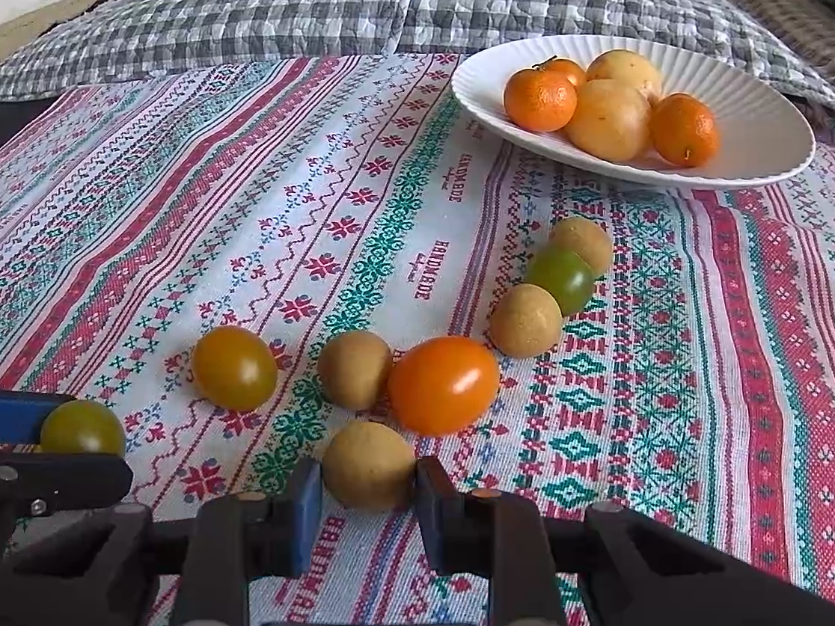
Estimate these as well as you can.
Prompt: Sweeping the amber tomato @ (231,360) farther from the orange tomato @ (444,384): fingers go on which side of the amber tomato @ (231,360), right or left, in the camera view?
Response: Right.

Prompt: From this camera angle, which side of the small tan round fruit @ (369,461) should you avoid searching to find the amber tomato @ (231,360): right or left?
Response: Right.

